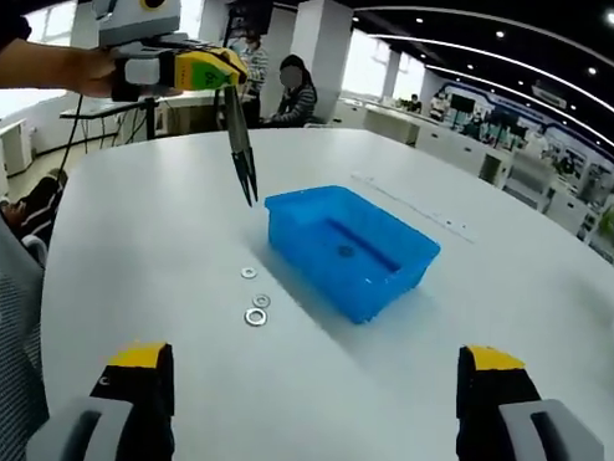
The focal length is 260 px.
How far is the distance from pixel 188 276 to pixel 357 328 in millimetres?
168

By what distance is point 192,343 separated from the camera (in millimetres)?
177

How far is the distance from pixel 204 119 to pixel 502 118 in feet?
16.898

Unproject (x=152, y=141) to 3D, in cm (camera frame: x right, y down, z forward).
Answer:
(-44.8, -25.7, 63.0)

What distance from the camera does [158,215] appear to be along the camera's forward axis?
320 millimetres

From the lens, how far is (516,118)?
3.511 meters

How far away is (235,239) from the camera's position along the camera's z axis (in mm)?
304

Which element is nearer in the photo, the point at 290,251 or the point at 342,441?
the point at 342,441

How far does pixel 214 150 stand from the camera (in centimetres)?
58.7

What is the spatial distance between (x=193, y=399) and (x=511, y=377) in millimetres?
180

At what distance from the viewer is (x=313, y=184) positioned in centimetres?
48.4

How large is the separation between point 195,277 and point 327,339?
139 millimetres

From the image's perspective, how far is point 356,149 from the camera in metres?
0.779

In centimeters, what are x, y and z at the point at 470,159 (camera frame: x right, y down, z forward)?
(157.2, -69.2, 211.5)

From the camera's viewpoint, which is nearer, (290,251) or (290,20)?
(290,251)

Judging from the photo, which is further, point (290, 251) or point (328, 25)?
point (328, 25)

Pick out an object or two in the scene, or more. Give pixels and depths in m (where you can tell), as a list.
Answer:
- tweezers (242, 160): 0.183 m
- container (346, 254)
- washers (255, 314): 0.215 m

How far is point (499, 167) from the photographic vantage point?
2.240 meters
